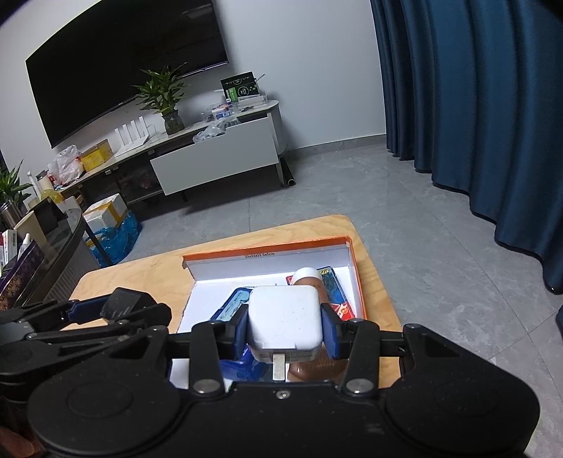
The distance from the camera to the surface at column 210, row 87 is 130.9 centimetres.
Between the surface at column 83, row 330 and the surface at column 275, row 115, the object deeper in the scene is the surface at column 275, row 115.
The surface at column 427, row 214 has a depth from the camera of 98.2 centimetres.
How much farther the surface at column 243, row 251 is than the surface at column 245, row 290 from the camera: 7.0 centimetres.
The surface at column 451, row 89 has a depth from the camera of 78.2 centimetres.
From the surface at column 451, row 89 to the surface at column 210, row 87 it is 128.5 centimetres.
